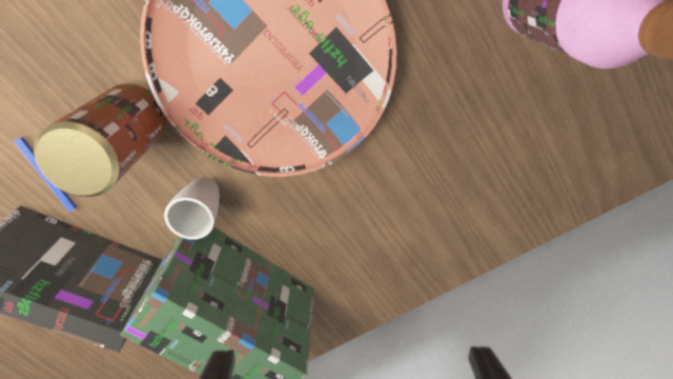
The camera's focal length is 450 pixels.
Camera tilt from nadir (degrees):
28°
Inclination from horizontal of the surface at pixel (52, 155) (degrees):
0°
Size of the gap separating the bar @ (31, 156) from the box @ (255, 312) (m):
0.112 metres
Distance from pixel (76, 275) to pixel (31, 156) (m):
0.137 metres
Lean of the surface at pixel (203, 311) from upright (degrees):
1°
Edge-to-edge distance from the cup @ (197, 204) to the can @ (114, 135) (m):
0.050 metres
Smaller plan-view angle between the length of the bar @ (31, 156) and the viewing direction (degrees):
22°
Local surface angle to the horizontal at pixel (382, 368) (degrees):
90°
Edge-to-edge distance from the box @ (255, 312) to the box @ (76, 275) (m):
0.011 metres
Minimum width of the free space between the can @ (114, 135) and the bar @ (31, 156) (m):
0.092 metres
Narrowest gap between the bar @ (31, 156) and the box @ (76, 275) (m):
0.021 metres
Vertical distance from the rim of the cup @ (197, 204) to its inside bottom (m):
0.058 metres
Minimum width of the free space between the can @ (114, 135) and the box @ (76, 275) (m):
0.135 metres
